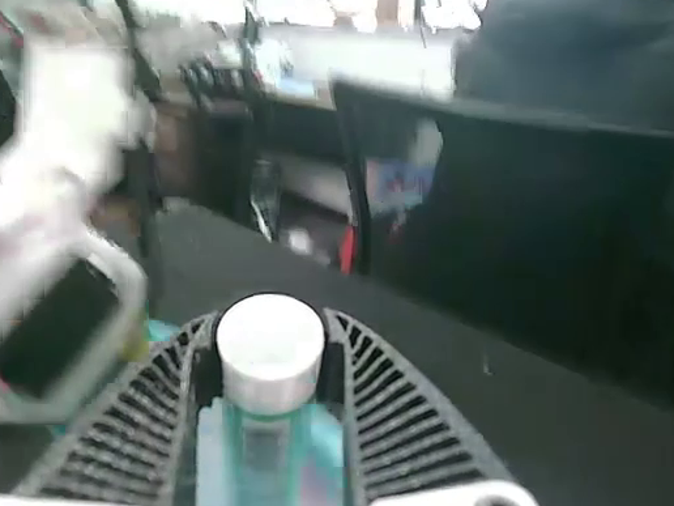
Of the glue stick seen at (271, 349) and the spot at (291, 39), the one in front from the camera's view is the glue stick seen at (271, 349).
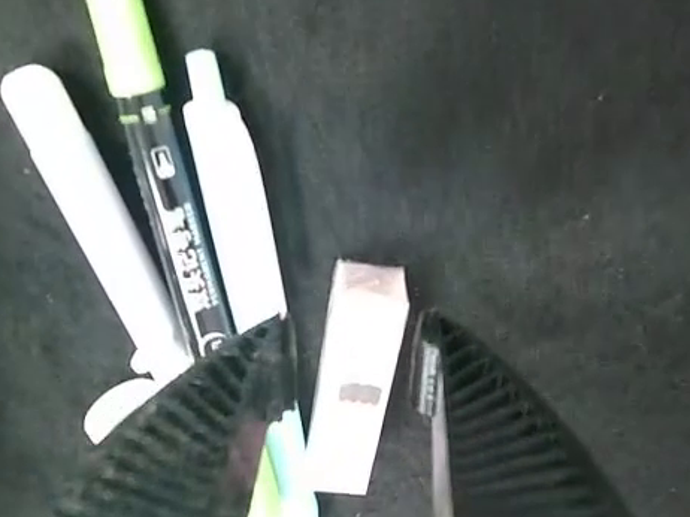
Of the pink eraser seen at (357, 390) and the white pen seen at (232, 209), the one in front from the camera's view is the white pen.
